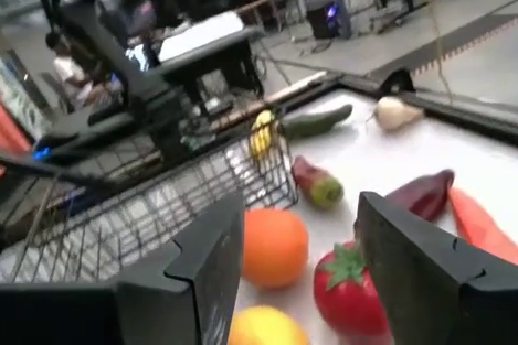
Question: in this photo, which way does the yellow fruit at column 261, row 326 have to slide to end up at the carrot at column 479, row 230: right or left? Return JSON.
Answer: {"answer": "right"}

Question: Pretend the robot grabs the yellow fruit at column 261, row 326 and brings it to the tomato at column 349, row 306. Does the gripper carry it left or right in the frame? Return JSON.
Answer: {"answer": "right"}

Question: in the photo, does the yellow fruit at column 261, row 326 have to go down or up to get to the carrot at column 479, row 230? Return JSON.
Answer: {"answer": "up"}

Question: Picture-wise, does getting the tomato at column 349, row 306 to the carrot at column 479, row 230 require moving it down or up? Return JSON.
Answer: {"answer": "up"}

